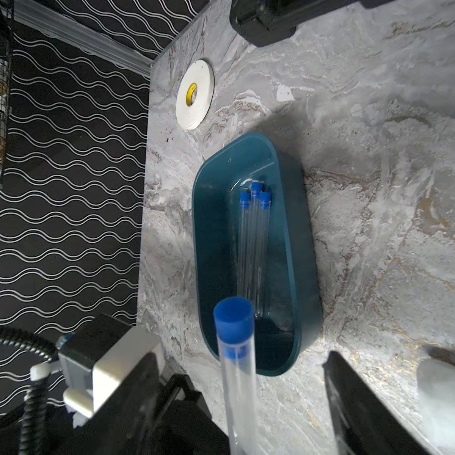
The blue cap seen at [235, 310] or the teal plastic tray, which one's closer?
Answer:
blue cap
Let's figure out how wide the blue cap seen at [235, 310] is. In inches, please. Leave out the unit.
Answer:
0.6
